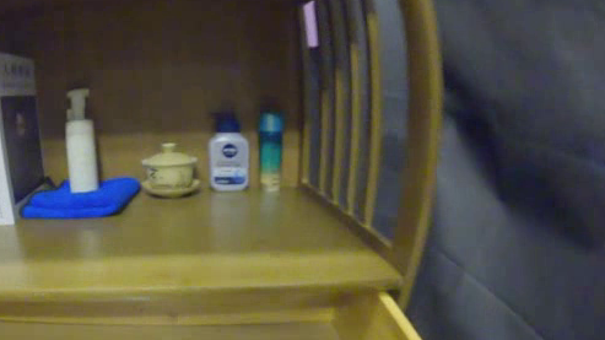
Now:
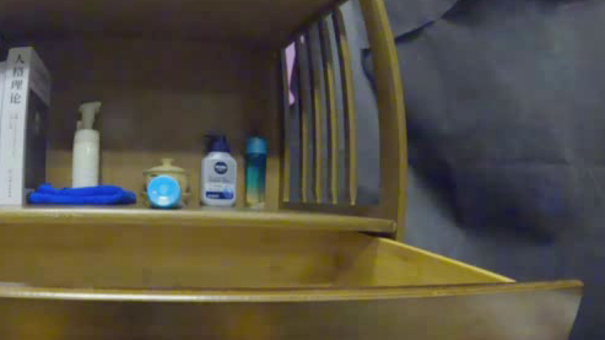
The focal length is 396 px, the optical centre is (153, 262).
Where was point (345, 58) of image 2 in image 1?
[372, 41]
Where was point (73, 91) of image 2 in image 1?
[59, 76]
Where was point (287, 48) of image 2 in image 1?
[306, 6]
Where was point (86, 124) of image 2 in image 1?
[77, 113]
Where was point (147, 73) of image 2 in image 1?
[141, 43]
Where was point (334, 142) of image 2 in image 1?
[355, 144]
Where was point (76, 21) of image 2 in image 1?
out of view
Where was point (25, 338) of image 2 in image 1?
out of view
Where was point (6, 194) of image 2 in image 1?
out of view
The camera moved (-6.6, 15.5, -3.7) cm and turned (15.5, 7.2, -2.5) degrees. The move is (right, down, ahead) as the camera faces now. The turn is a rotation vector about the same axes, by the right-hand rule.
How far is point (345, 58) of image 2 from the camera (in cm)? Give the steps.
Same point in image 1: (372, 41)
Lens distortion: too large to triangulate
Estimated depth ≈ 40.5 cm
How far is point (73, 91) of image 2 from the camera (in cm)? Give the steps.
Same point in image 1: (59, 76)
Lens distortion: too large to triangulate
Estimated depth ≈ 63.7 cm
